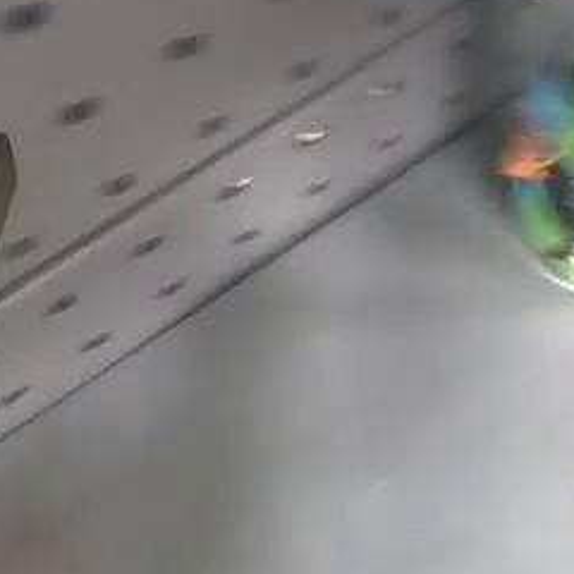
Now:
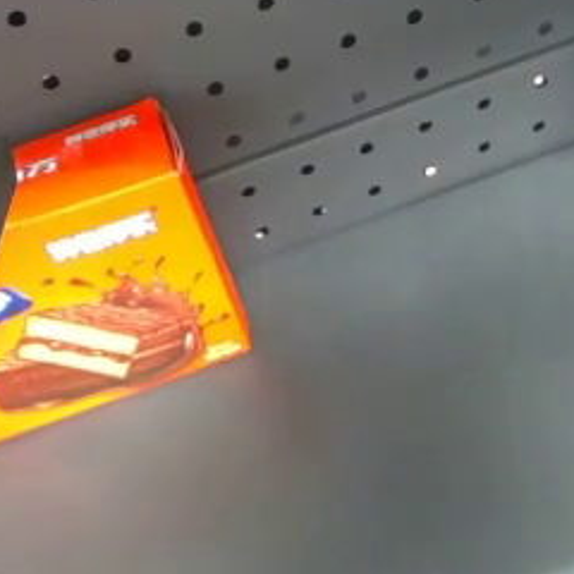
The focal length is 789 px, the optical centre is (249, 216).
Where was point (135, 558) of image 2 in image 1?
out of view
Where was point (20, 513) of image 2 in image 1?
out of view
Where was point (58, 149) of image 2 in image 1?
out of view
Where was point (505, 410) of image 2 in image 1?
out of view
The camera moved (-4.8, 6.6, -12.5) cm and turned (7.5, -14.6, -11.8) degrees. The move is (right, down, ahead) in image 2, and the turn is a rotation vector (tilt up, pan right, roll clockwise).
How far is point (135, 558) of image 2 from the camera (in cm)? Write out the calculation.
Match in image 1: out of view, so can't triangulate
Estimated depth ≈ 26.4 cm
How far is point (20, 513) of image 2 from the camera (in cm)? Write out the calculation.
Match in image 1: out of view, so can't triangulate
Estimated depth ≈ 28.3 cm
